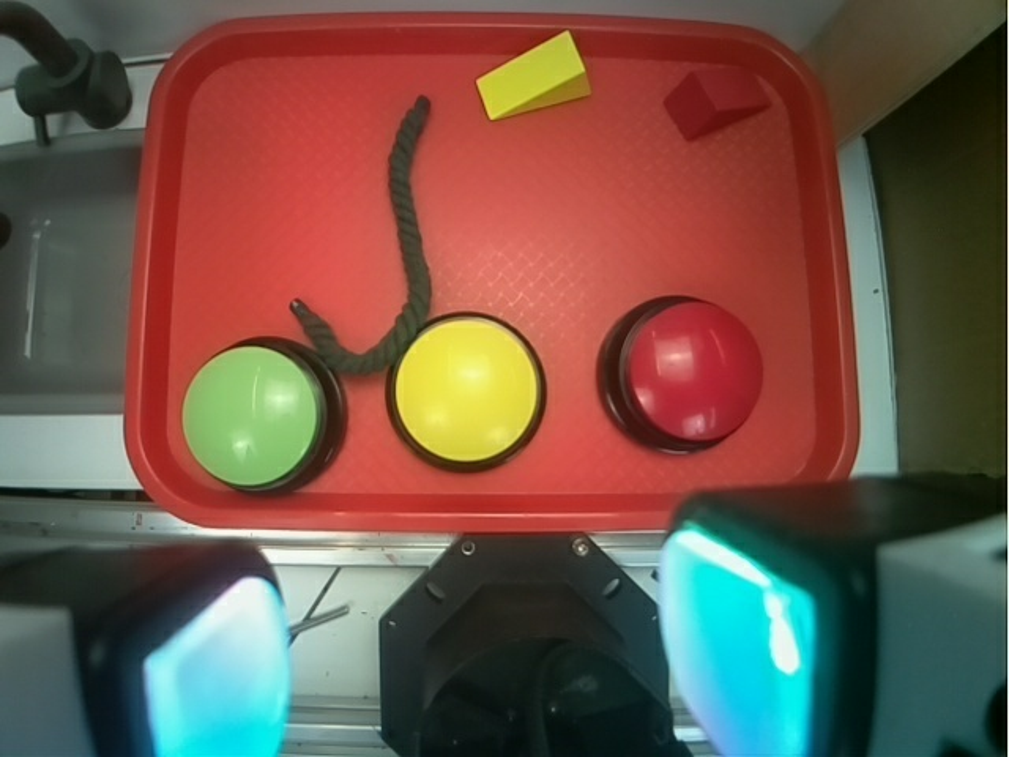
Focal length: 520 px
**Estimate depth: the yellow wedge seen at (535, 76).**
roughly 29.0 centimetres

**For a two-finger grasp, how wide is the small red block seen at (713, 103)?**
roughly 3.4 centimetres

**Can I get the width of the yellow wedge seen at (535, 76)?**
roughly 3.2 centimetres

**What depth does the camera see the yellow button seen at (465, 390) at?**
roughly 25.1 centimetres

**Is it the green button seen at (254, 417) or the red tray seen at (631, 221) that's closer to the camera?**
the green button

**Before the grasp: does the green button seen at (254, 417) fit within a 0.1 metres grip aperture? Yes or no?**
yes

